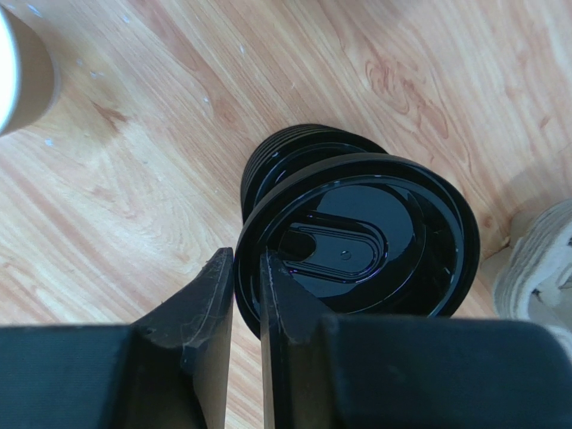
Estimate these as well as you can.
Question: For this image, is the spot at [549, 279] less than 20cm away from the camera?
Answer: no

Question: what is the distance from camera to the spot at [7, 299] minus the distance to the spot at [269, 196]
Use a full sentence.
Answer: Depth-wise, the spot at [7, 299] exceeds the spot at [269, 196] by 12.1cm.

Question: What's the camera's distance to the spot at [233, 218]? Use a full sentence.
Answer: Along the camera's viewing axis, the spot at [233, 218] is 27.8cm out.

Question: How much is the distance from the spot at [326, 261] to the spot at [549, 279]? Use a full sentence.
Answer: Measured point to point, the spot at [326, 261] and the spot at [549, 279] are 24.1cm apart.

Question: distance camera the spot at [326, 261]
Use a full sentence.
Answer: In this image, the depth of the spot at [326, 261] is roughly 15.9cm.

Question: Is the spot at [180, 297] farther from the camera than the spot at [448, 164], or is it the other way around? Use a full sentence.
Answer: Out of the spot at [180, 297] and the spot at [448, 164], the one further from the camera is the spot at [448, 164].

